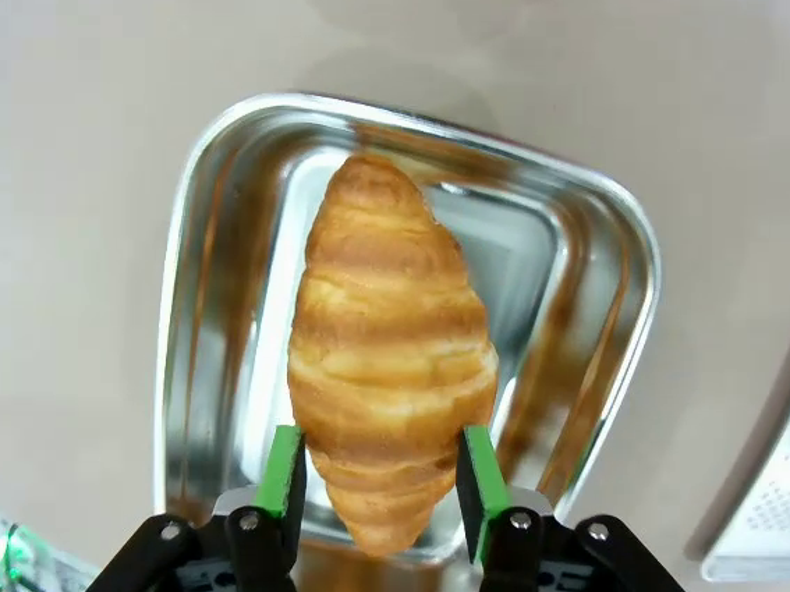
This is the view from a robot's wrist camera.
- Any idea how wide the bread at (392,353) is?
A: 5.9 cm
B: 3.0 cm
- A
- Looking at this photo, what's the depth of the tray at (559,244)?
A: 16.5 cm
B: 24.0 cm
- A
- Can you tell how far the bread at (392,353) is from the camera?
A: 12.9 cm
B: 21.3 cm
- A
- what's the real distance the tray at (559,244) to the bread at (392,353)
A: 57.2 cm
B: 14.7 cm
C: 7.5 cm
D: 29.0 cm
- C
